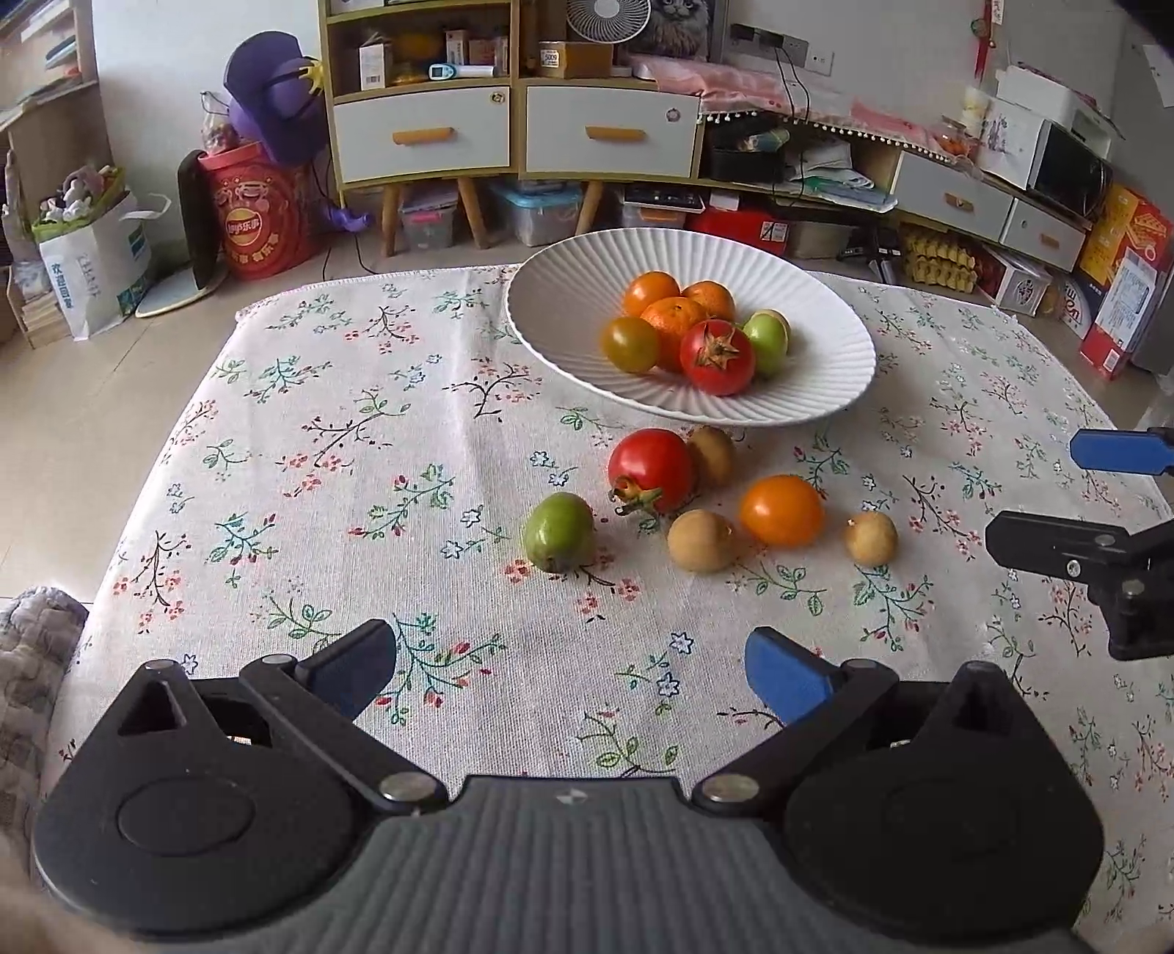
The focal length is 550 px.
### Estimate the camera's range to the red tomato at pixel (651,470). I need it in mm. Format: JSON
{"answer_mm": 223}

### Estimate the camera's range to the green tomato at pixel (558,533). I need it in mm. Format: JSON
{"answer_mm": 207}

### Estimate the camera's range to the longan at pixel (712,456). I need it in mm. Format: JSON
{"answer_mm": 238}

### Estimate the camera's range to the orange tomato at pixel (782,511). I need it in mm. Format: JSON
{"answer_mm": 217}

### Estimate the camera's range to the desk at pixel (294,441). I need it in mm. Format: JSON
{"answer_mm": 264}

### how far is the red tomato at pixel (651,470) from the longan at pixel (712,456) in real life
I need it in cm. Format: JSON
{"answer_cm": 3.4}

